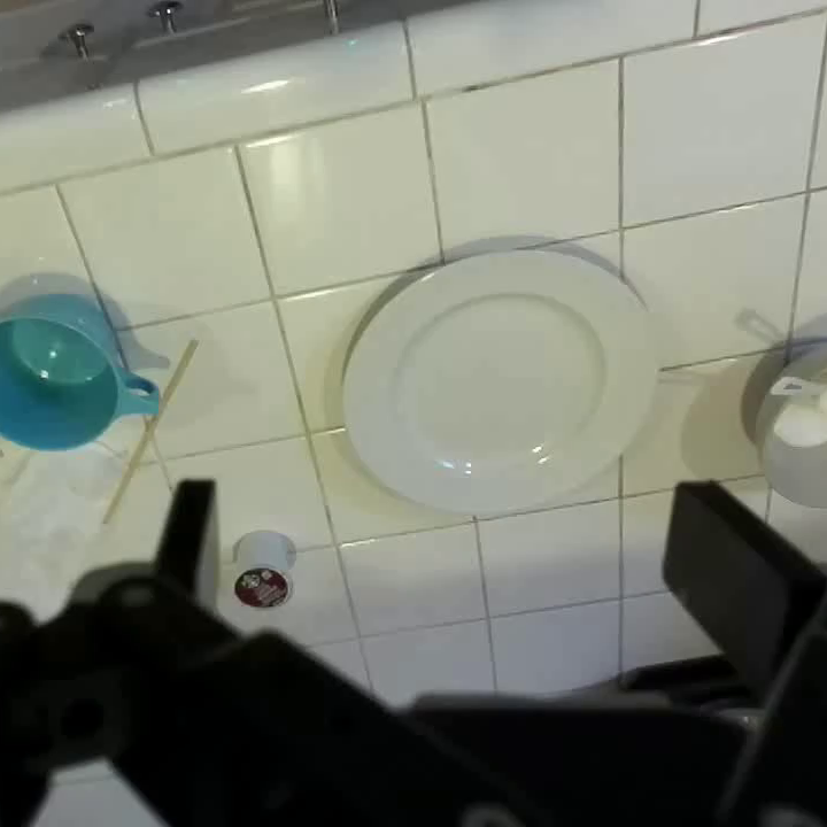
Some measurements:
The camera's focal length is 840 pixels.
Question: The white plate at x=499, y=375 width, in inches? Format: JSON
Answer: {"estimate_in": 8.2}

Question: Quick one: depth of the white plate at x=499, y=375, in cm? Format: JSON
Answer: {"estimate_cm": 58.2}

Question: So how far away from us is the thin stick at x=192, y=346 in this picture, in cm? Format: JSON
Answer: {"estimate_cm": 58.1}

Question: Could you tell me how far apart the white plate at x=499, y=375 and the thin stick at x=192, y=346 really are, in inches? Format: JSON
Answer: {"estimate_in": 8.4}

